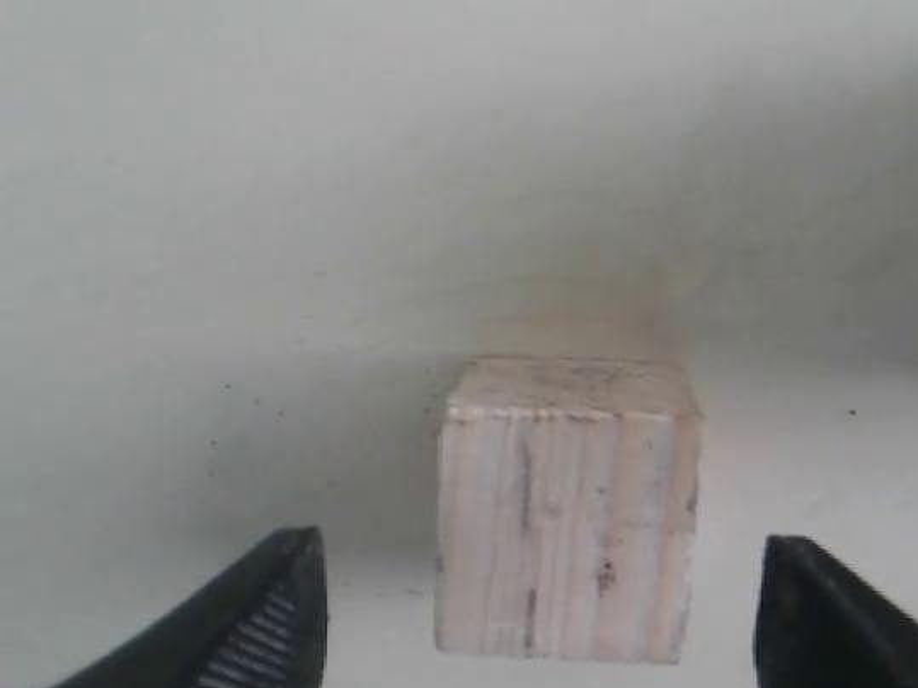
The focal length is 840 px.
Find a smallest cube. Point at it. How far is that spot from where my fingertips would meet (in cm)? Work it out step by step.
Where the fingertips would meet: pixel (553, 594), depth ≈ 12.0 cm
Smallest cube: pixel (569, 458), depth ≈ 15.5 cm
Ahead = object depth - fingertip depth = 15.5 - 12.0 = 3.5 cm
Right of the fingertips ≈ 0.4 cm
Down from the fingertips ≈ -1.6 cm
Distance = sqrt(ahead^2 + right^2 + down^2) = sqrt(3.5^2 + 0.4^2 + (-1.6)^2) = 3.9 cm
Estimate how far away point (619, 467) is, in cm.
15.5
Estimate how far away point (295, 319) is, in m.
0.202
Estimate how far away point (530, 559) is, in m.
0.159
